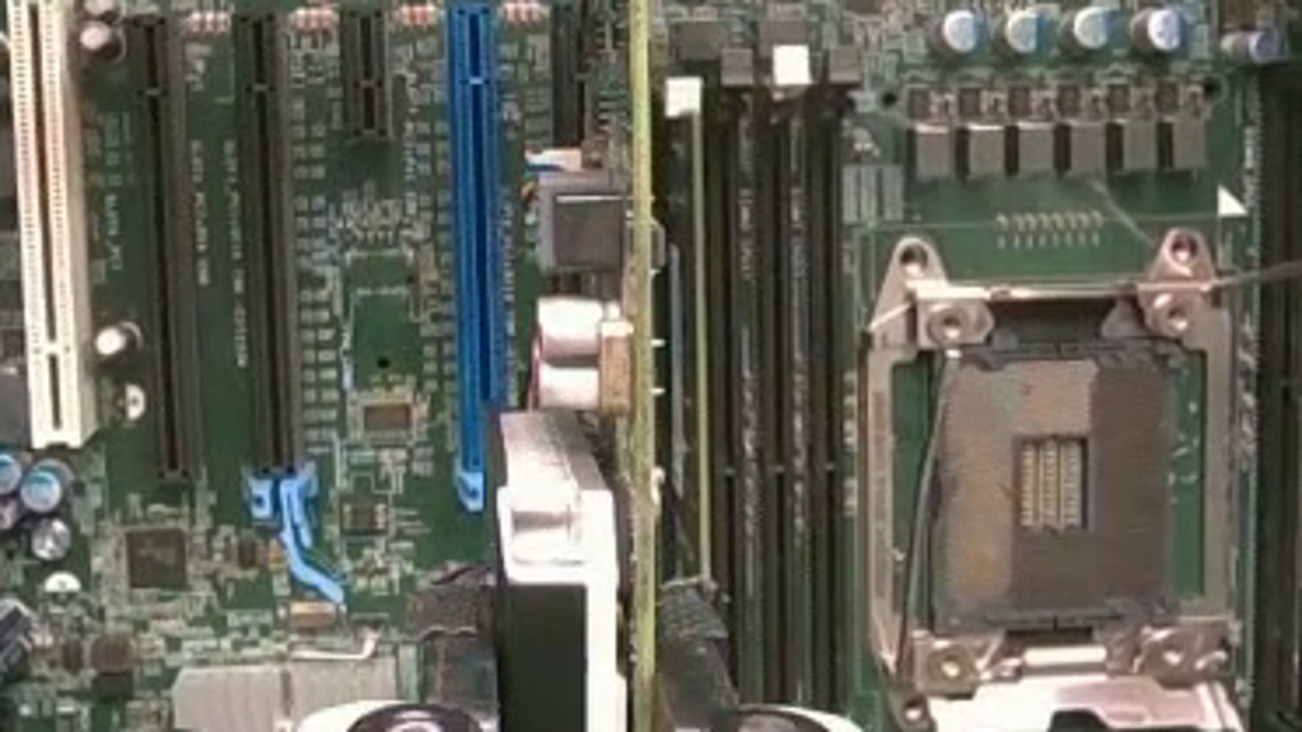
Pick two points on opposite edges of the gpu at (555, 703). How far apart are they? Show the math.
Real size ≈ 1.1 cm
Edge pixels: (502, 706), (624, 701)
Apparent size = sqrt((624 - 502)^2 + (706 - 701)^2) = 122 px
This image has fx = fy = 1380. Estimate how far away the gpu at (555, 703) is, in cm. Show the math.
Depth = focal length * real size / apparent size = 1380 * 1.1 / 122 = 12.4 cm
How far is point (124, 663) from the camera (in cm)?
27.5
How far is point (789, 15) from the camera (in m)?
0.27
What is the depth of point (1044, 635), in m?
0.28
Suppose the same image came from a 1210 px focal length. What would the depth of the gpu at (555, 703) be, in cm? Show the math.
Depth = focal length * real size / apparent size = 1210 * 1.1 / 122 = 10.9 cm
